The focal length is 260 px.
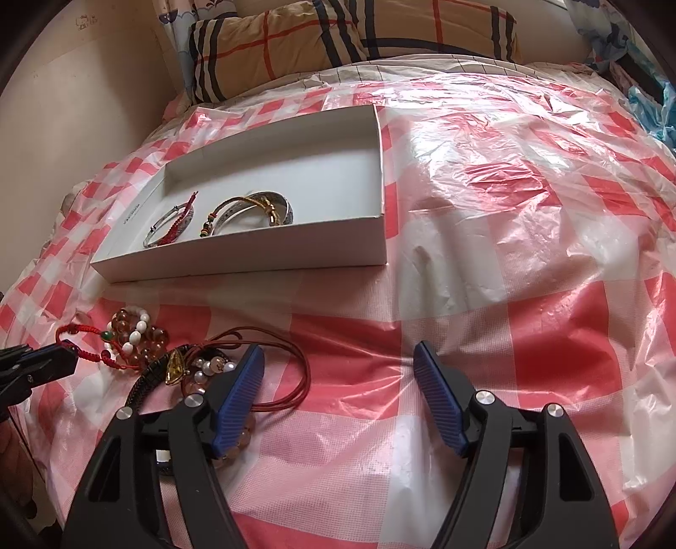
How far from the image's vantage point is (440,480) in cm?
6.5

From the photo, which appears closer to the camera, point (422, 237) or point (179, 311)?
point (422, 237)

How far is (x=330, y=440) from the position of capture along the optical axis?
9.0 centimetres

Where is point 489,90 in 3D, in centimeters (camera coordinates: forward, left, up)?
(31.5, -27.3, 35.3)

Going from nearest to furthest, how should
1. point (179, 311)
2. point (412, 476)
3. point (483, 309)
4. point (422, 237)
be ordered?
1. point (412, 476)
2. point (483, 309)
3. point (422, 237)
4. point (179, 311)

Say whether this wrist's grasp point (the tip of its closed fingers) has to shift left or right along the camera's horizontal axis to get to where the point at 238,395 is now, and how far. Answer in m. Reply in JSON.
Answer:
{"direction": "left", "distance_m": 0.037}

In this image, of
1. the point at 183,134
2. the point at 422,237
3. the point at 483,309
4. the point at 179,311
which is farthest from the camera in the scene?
the point at 183,134

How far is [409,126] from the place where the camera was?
206 mm

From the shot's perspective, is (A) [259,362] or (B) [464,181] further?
(B) [464,181]

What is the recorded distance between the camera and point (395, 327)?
11.4 centimetres

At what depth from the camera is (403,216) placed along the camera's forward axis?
0.146m

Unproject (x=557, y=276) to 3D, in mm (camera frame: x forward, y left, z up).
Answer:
(88, -99, 3)

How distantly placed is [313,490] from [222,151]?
0.329m

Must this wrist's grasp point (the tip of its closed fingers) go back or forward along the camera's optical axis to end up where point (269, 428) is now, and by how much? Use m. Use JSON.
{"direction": "back", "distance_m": 0.033}

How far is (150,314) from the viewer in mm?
157

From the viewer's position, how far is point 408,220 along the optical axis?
0.464 feet

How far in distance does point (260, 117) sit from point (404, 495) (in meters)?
0.607

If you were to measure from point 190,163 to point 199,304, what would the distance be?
23.5 cm

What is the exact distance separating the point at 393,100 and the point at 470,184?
0.307m

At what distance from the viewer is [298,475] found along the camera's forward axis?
0.255 ft

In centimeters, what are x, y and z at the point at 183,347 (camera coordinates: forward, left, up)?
(12.5, 8.8, -3.6)

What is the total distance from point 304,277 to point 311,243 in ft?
0.071

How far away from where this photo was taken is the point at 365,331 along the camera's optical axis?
0.118m

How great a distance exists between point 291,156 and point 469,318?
8.94 inches

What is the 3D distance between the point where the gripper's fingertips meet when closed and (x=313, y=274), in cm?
4.7

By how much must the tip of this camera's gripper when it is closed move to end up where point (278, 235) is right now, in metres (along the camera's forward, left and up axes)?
(0.001, 0.033, 0.061)

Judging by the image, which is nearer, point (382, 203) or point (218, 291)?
point (382, 203)
